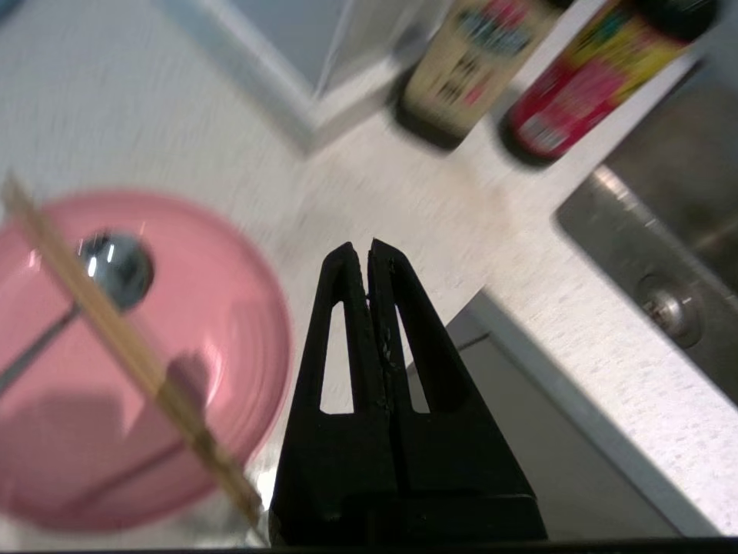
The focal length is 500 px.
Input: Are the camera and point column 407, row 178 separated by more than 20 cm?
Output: yep
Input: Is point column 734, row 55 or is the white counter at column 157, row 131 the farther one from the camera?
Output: point column 734, row 55
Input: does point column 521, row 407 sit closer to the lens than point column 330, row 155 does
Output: nope
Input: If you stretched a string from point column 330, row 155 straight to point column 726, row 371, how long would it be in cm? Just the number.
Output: 68.0
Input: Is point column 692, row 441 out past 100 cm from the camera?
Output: nope
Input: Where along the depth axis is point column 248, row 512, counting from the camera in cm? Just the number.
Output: 29.3
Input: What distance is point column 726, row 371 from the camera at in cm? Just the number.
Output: 75.4
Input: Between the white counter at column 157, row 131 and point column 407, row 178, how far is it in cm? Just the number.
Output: 21.4
